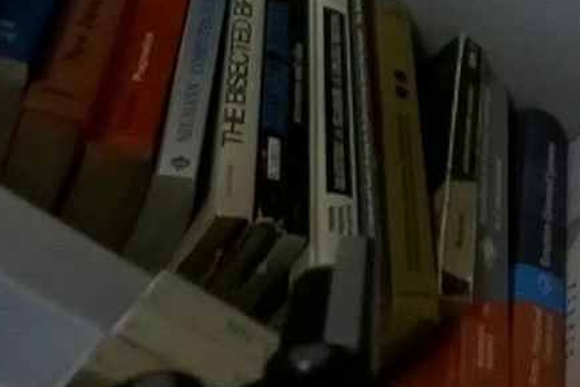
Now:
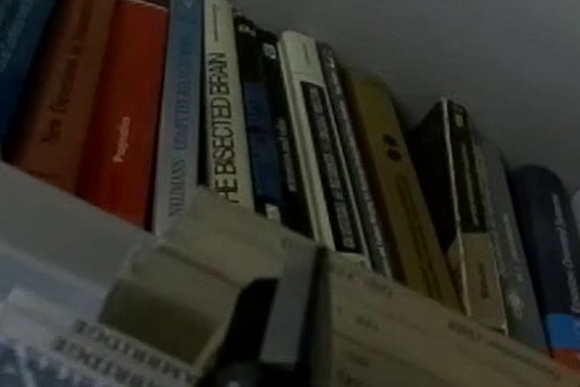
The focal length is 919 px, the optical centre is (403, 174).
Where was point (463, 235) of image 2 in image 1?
[451, 183]
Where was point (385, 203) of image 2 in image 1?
[383, 143]
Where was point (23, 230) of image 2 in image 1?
[19, 261]
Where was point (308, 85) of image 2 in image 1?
[330, 11]
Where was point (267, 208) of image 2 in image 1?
[269, 142]
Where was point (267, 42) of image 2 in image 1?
out of view
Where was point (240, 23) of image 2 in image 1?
out of view
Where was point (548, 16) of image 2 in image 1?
out of view
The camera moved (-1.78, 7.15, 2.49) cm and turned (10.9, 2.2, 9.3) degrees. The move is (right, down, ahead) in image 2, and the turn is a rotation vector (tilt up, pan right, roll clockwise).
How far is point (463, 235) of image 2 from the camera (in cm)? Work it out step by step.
In image 1: (451, 183)
Lens distortion: small
With the camera's turn undone = (451, 183) rotated by (-10.9, -2.2, -9.3) degrees = (432, 354)
Shift in y = 354 - 235 = 119 px
Pixels from centre = 354 - 174 = 180 px
Depth = (focal length · move down - pixels from centre · move ahead) / shift = (919 · 7.15 - 180 · 2.49) / 119 = (6570.85 - 448.2) / 119 = 6122.65 / 119 = 51.5 cm
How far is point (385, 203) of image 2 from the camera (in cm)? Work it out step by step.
In image 1: (383, 143)
Lens distortion: small
With the camera's turn undone = (383, 143) rotated by (-10.9, -2.2, -9.3) degrees = (357, 325)
Shift in y = 325 - 203 = 122 px
Pixels from centre = 325 - 174 = 151 px
Depth = (focal length · move down - pixels from centre · move ahead) / shift = (919 · 7.15 - 151 · 2.49) / 122 = (6570.85 - 375.99) / 122 = 6194.86 / 122 = 50.8 cm
